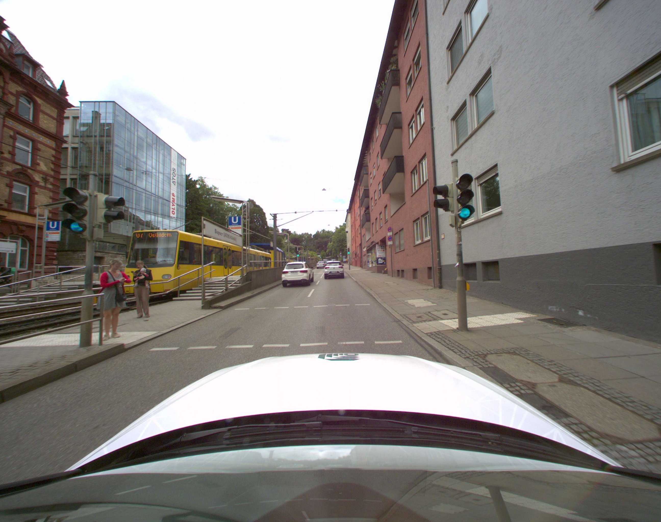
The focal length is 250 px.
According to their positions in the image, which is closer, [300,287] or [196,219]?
[300,287]

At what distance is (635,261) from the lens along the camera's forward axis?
12.2ft

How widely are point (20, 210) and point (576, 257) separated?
3282cm

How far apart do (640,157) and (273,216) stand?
63.3 feet

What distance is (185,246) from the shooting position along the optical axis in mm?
12969

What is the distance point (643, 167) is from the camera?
11.8ft

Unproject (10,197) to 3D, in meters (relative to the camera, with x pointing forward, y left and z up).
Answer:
(18.57, 24.34, 4.59)

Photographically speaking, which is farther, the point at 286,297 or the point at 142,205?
the point at 142,205

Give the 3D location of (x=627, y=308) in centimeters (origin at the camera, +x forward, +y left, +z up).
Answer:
(382, -451, -74)

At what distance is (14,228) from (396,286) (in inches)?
1114

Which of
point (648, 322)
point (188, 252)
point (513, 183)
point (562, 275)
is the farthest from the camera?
point (188, 252)

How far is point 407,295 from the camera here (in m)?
9.78

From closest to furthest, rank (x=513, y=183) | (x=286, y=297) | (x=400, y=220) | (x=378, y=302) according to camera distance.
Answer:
(x=513, y=183), (x=378, y=302), (x=286, y=297), (x=400, y=220)

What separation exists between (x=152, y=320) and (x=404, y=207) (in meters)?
13.4

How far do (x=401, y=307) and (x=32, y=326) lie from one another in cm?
1127

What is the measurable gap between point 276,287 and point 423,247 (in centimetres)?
977

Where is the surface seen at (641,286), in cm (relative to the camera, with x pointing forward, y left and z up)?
(365, -453, -39)

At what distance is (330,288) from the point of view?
14.5m

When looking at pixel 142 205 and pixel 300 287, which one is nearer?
pixel 300 287

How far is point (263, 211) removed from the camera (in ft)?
255

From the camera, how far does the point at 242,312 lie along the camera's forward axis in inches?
323

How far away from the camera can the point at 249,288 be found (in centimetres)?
1290

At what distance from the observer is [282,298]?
1135 cm
